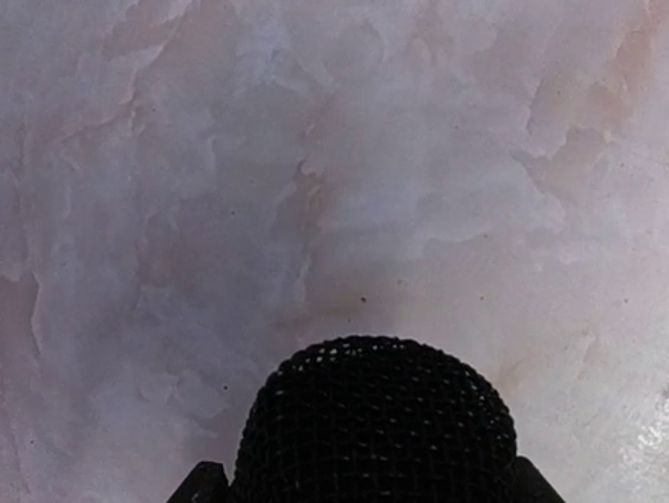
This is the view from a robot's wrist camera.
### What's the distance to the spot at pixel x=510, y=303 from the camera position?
The camera is 13.6 cm from the spot at pixel x=510, y=303.

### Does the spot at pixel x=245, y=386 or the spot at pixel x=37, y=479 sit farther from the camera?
That's the spot at pixel x=37, y=479.

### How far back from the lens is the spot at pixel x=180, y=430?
Around 16.4 cm.

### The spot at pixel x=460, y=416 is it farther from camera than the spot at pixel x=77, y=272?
No.

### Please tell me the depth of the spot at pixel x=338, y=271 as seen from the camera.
The camera is 14.4 cm from the spot at pixel x=338, y=271.

